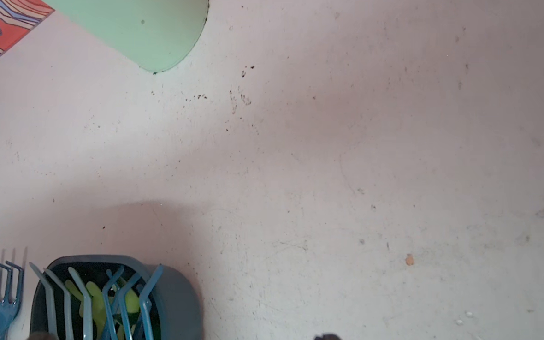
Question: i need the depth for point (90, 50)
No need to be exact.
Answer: The depth is 15 in.

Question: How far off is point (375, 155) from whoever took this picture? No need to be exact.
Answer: Depth: 9 in.

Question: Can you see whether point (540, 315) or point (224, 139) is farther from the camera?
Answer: Point (224, 139) is more distant.

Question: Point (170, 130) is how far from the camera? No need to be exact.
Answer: Roughly 12 in.

